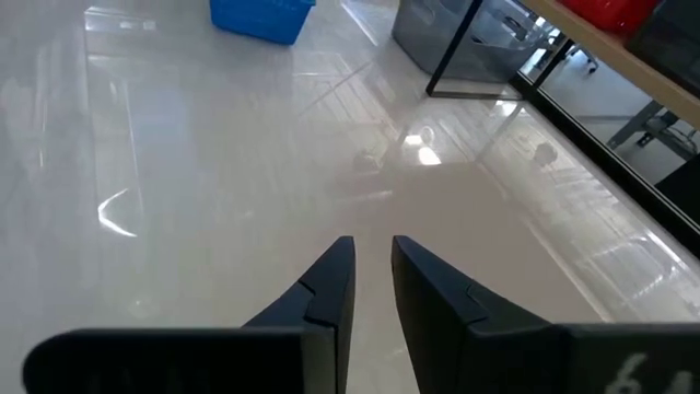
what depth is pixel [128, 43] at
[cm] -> Around 33.0 centimetres.
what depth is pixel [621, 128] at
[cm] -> Around 257.8 centimetres.
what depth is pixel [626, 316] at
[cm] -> Around 29.7 centimetres.
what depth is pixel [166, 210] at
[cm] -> Around 22.9 centimetres.
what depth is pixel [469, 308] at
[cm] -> Around 6.6 centimetres.
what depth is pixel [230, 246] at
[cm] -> Around 22.6 centimetres.
